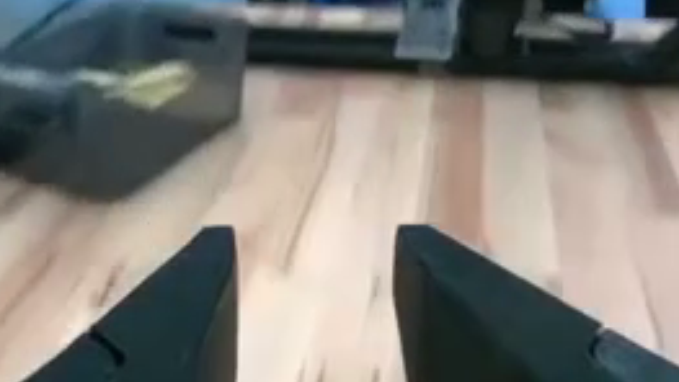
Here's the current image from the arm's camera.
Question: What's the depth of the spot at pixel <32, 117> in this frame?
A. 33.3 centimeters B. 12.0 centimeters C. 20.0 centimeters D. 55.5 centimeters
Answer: D

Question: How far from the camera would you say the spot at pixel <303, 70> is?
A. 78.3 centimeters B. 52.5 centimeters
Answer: A

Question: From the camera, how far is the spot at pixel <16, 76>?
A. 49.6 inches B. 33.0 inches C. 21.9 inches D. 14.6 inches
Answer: C

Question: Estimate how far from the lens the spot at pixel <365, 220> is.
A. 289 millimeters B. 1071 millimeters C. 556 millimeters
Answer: C

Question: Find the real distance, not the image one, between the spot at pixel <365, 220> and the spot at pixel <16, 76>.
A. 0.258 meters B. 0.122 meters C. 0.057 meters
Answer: A

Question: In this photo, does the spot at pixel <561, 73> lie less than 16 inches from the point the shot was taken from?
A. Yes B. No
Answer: B

